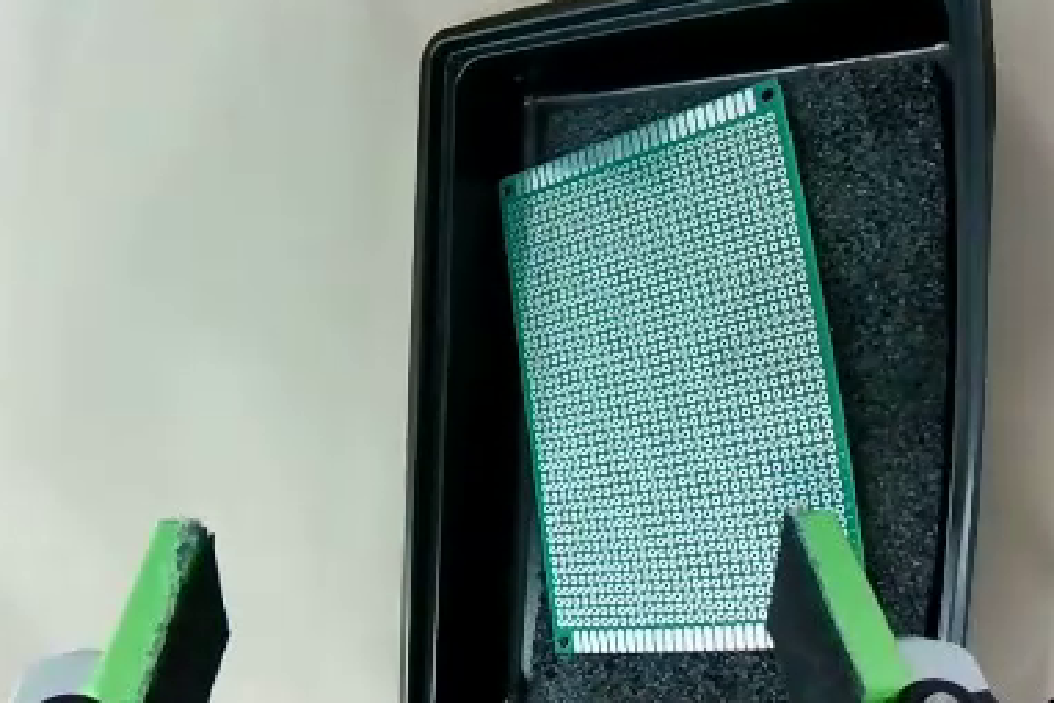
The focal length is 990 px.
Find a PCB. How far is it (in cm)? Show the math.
Position in the image: (680, 362)
Endpoints: (645, 125), (716, 652)
Apparent size = sqrt((716 - 645)**2 + (652 - 125)**2) = 532 px
Physical size ~ 11.9 cm
Depth = focal length * physical size / apparent size = 990 * 11.9 / 532 = 22.1 cm
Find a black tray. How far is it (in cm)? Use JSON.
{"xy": [462, 406], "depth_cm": 23.7}
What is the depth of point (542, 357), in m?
0.24
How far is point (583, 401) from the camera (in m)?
0.23
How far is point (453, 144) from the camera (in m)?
0.24
